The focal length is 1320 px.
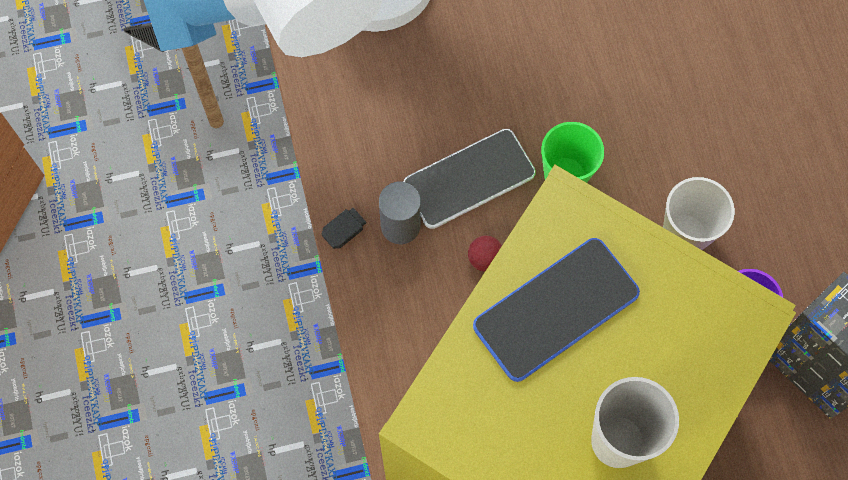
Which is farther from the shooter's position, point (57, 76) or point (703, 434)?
point (57, 76)

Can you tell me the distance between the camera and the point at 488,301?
116.4 centimetres

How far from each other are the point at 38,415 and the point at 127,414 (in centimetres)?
15.8

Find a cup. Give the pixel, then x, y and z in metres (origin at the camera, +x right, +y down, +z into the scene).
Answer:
[633, 422], at (0.178, 0.155, 1.125)

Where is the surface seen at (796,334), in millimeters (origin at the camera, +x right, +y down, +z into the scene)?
(375, 95, 1333)

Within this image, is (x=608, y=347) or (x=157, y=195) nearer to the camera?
(x=608, y=347)

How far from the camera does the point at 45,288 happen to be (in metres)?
2.429

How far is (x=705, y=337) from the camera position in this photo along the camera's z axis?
115.4 cm

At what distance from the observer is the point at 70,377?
7.795 feet

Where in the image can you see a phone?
(471, 177)

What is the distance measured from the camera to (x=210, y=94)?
94.40 inches

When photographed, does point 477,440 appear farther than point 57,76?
No

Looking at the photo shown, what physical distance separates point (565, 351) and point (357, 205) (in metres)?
0.421

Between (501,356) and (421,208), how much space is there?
0.378 meters

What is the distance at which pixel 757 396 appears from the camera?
4.681 ft

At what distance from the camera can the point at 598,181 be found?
4.939 ft

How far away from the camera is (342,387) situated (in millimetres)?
2372

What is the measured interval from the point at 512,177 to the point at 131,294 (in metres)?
1.139

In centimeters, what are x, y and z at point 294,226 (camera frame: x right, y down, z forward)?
(-24.2, -2.5, 246.9)
